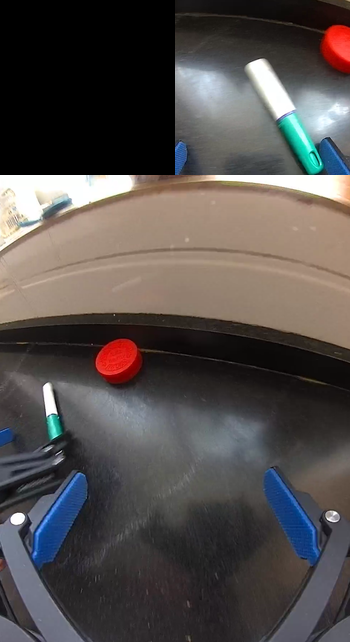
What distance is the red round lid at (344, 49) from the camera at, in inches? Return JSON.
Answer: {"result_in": 5.4}
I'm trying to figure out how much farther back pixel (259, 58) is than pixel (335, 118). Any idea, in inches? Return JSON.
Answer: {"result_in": 0.9}
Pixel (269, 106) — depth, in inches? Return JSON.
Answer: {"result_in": 4.7}
